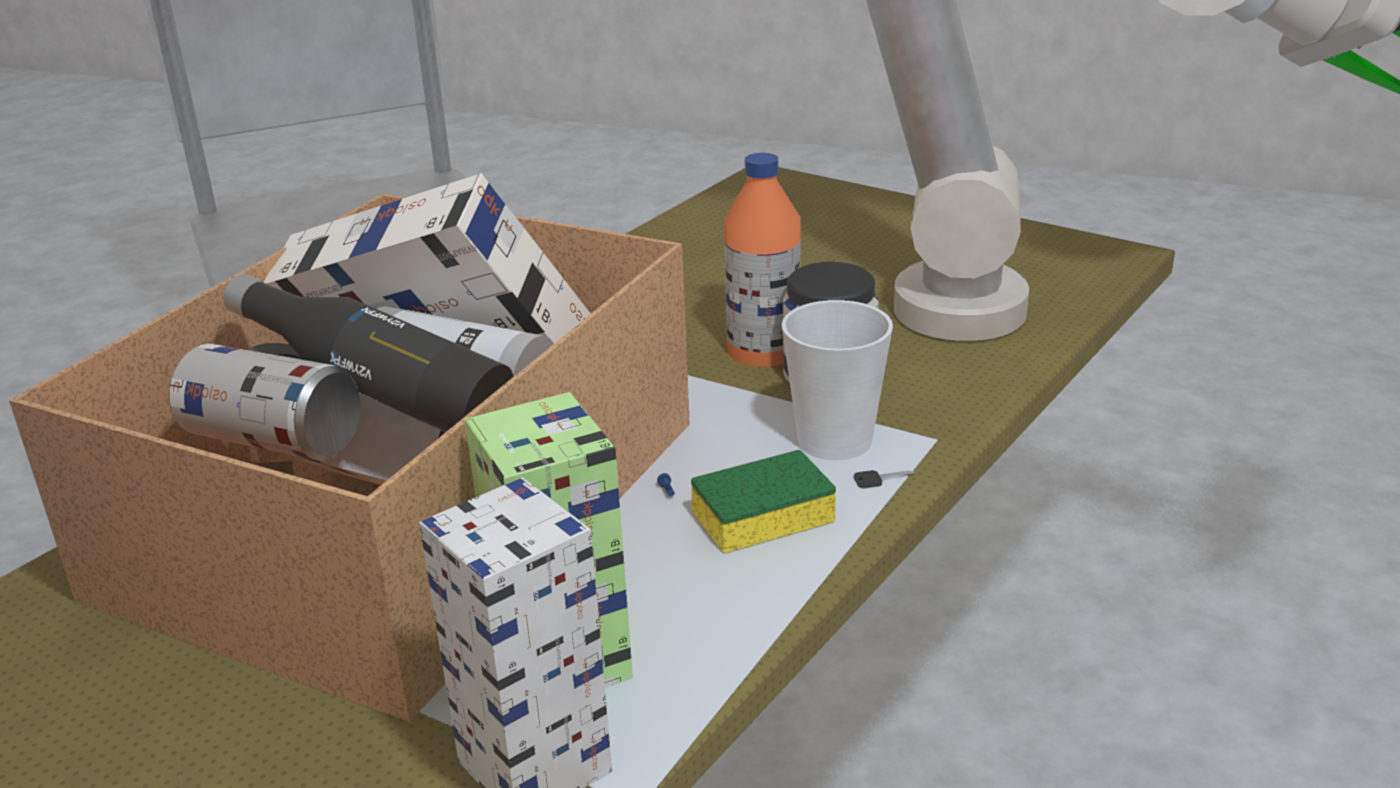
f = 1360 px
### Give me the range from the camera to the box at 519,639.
Around 0.733m.

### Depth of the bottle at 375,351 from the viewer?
It's 0.942m away.

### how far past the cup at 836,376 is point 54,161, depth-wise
My estimate is 2.694m.

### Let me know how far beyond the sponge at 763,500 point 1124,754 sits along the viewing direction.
Point 1124,754 is farther by 0.680m.

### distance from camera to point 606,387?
I'd say 1.024m.

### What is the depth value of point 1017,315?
Its depth is about 1.297m.

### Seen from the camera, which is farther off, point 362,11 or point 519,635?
That would be point 362,11.

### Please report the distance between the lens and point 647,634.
Roughly 0.937m.

